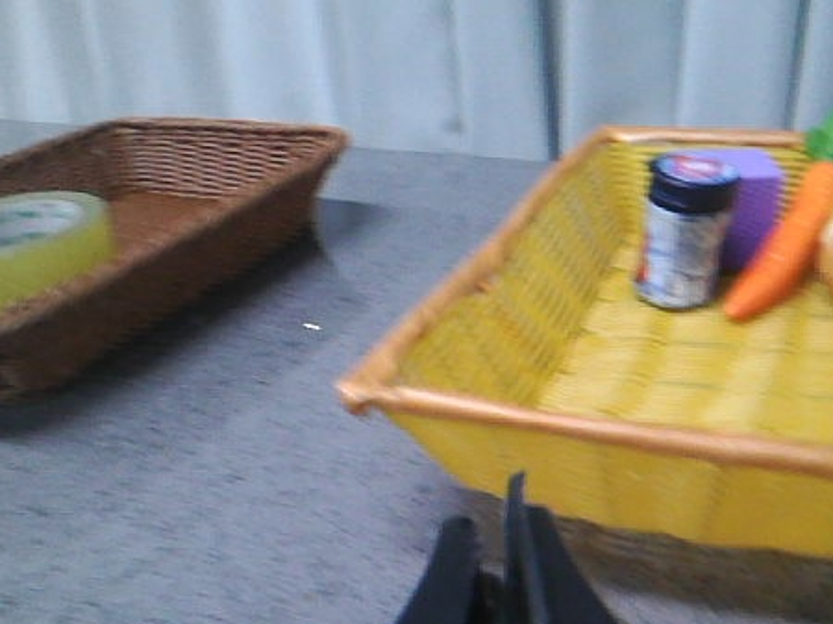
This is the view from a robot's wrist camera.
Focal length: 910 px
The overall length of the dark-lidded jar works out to 0.084 metres.
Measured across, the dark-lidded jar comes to 0.043 metres.
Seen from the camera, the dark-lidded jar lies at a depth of 0.479 metres.
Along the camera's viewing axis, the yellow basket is 0.478 metres out.
